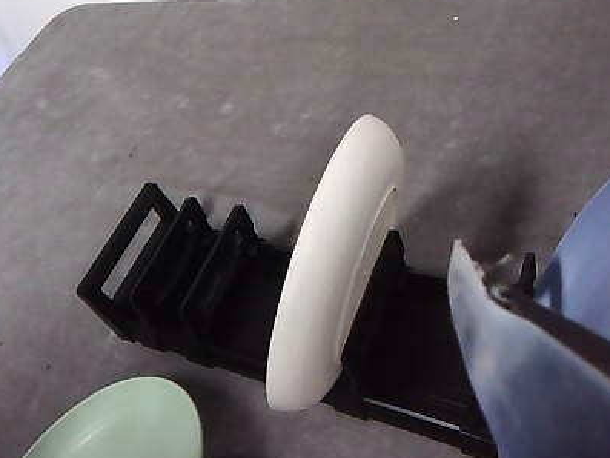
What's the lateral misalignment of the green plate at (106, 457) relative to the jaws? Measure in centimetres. 1.1 left
